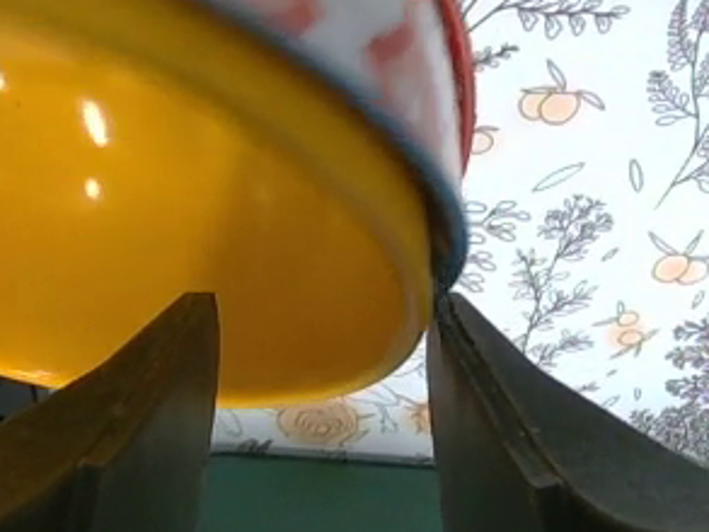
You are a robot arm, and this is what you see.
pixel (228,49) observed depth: 0.09 metres
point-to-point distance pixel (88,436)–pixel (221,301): 0.09 metres
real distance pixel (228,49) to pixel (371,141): 0.02 metres
